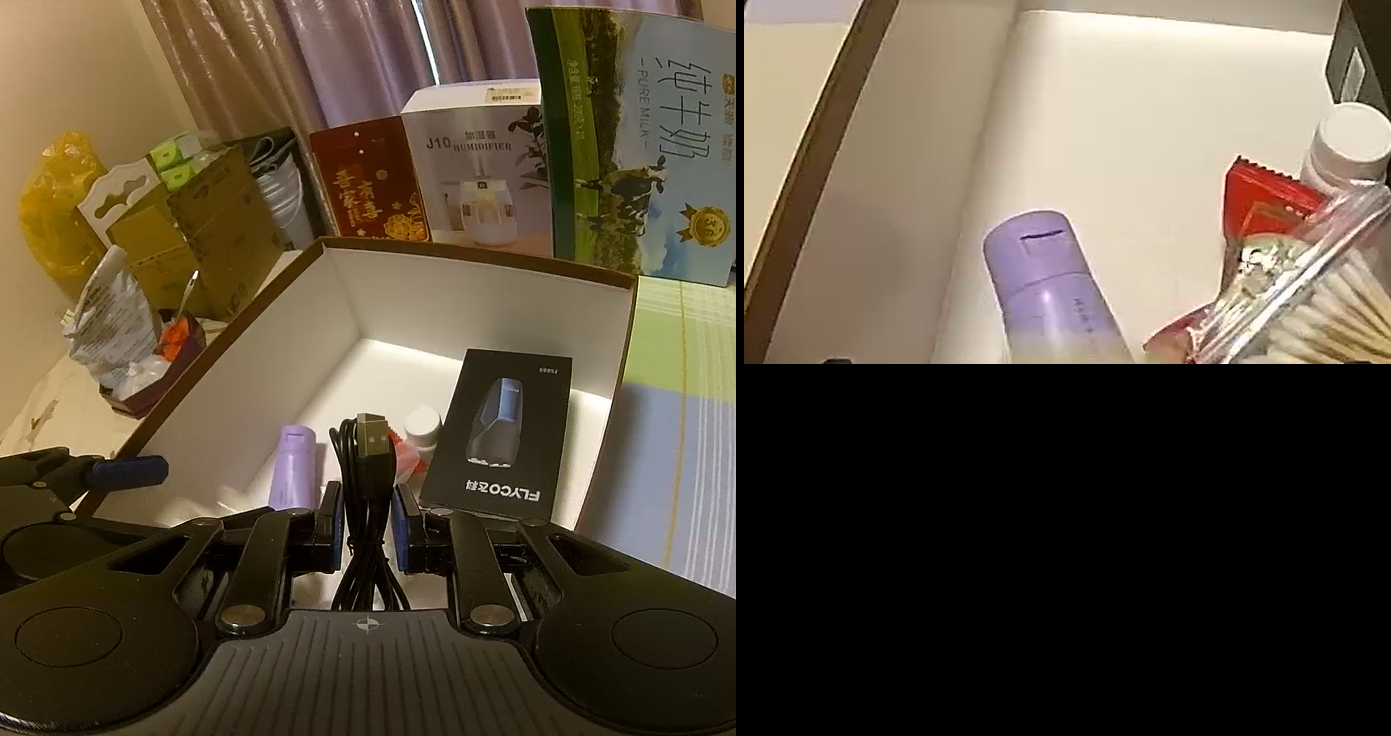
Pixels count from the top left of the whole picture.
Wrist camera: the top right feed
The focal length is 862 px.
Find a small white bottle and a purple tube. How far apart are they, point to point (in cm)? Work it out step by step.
Small white bottle: at (1349, 143), depth ~ 25.1 cm
Purple tube: at (1060, 315), depth ~ 23.9 cm
Offset in the image plane ~ 9.9 cm
Depth offset = 25.1 - 23.9 = 1.2 cm
Distance = sqrt(offset in the image plane**2 + depth offset**2) = sqrt(9.9**2 + 1.2**2) = 10.0 cm
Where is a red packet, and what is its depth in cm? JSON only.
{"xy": [1268, 206], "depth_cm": 25.3}
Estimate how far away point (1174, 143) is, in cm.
31.1
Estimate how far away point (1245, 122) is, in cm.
31.8
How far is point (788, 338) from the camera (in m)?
0.151
